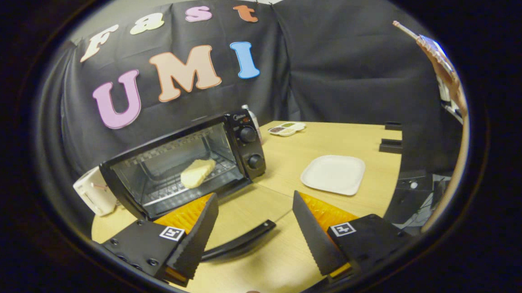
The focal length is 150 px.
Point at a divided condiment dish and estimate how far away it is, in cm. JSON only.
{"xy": [286, 128], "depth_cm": 67.4}
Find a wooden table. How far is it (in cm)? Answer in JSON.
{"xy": [325, 141], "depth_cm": 47.1}
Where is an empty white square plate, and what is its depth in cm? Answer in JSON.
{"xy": [334, 173], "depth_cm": 28.7}
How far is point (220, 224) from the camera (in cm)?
21.7
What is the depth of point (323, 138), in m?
0.495
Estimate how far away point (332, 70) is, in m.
0.765
